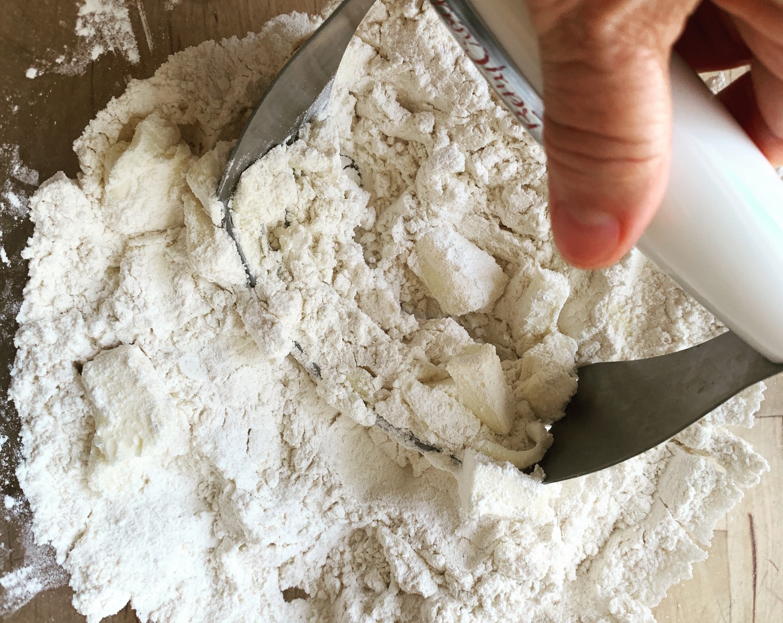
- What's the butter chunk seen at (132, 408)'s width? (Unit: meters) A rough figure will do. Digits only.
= 0.02
